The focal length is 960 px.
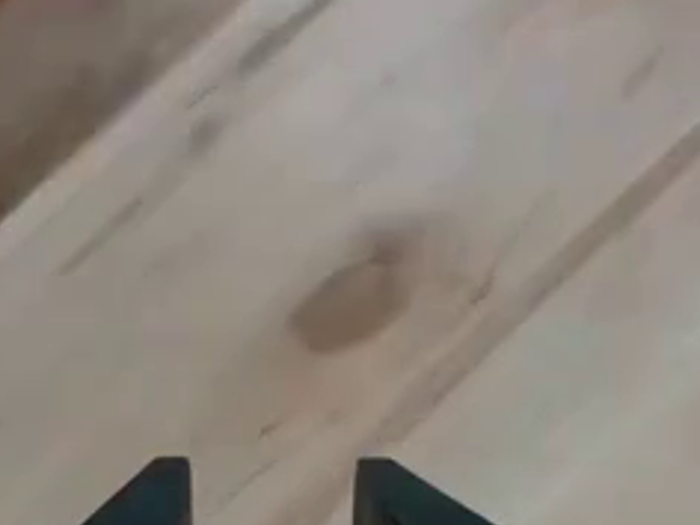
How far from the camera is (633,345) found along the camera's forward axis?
23.4 centimetres

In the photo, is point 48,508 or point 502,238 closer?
point 48,508

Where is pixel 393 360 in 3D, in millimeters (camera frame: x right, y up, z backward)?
(9, -23, -222)

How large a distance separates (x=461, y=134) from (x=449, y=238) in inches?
0.93

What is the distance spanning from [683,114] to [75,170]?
14.0 centimetres

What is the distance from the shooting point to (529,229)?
230 mm

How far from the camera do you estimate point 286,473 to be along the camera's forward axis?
0.216 metres

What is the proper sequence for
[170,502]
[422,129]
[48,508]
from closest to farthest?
1. [170,502]
2. [48,508]
3. [422,129]

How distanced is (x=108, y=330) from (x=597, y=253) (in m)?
0.113

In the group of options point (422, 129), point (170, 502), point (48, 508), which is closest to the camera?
point (170, 502)

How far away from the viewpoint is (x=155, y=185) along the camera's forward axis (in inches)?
8.37

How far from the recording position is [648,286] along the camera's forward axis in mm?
235

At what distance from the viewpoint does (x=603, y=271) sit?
23.3 centimetres

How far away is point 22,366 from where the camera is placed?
8.07 inches

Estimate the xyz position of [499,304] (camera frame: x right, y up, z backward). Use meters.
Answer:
(0.033, -0.010, -0.228)

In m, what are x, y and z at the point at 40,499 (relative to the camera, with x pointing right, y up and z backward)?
(-0.069, -0.053, -0.205)

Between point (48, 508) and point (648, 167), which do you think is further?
point (648, 167)

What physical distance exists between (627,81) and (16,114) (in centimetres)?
13.9

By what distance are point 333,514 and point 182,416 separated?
41 mm

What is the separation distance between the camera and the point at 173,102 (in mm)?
214

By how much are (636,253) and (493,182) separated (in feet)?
0.122

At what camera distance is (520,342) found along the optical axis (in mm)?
228
